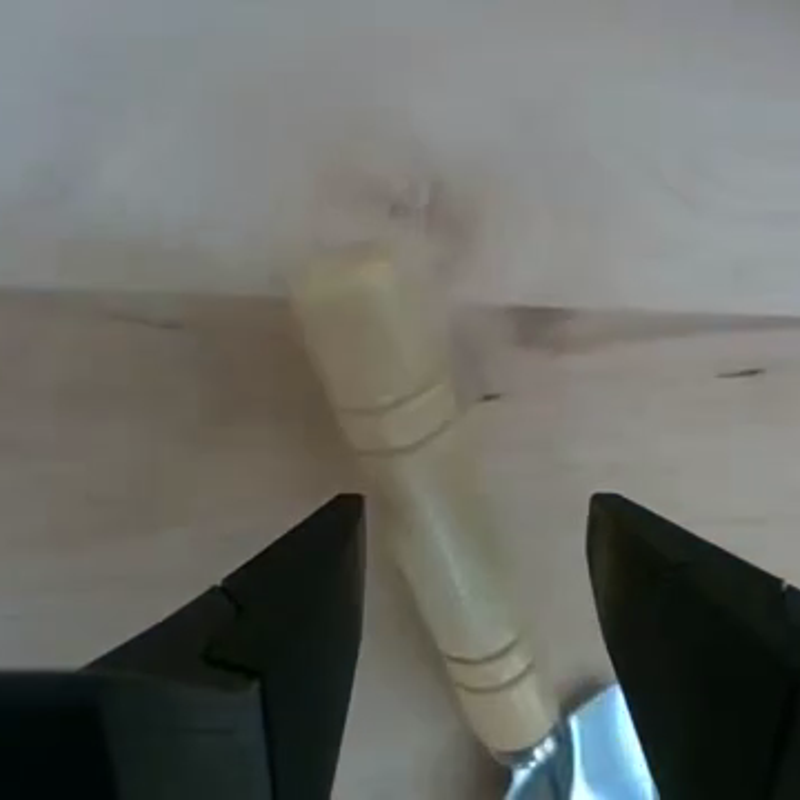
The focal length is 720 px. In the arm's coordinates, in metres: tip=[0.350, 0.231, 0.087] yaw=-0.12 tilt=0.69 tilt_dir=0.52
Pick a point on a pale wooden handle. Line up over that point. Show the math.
Pale wooden handle: at (418, 501)
Going straight down, the gripper lands at: (441, 525)
Error right in the picture ≈ -0.003 m
Error up in the picture ≈ 0.004 m
Picture right, in the arm's axes = (cos(yaw), sin(yaw)) = (cos(-0.12), sin(-0.12)) = (0.993, -0.120)
Picture up, in the arm's axes = (-sin(yaw), cos(yaw)) = (0.120, 0.993)
Move = error right · picture right + error up · picture up = -0.003 · (0.993, -0.120) + 0.004 · (0.120, 0.993) = (-0.002, 0.004) m
New position = tip + move = (0.350, 0.231) + (-0.002, 0.004) = (0.348, 0.235) m
Length of the move = √((-0.002)² + 0.004²) = 0.004 m
Lined up already (within 0.02 m)? 0.004 < 0.02, so yes
